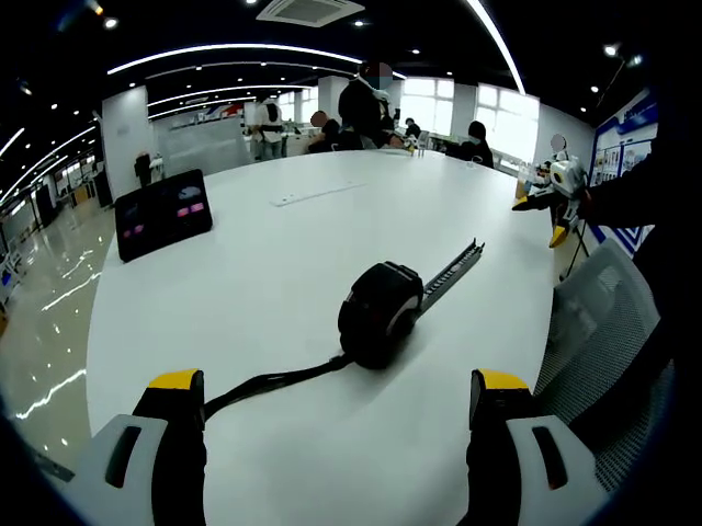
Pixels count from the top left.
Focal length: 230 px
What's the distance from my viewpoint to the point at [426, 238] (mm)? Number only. 434
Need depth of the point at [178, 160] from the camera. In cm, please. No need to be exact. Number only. 82
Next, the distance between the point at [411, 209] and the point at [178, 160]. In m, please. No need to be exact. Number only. 1.07
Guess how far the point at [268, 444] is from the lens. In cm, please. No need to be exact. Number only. 14
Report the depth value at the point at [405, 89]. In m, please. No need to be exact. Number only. 5.09
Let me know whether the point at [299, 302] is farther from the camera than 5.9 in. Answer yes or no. yes
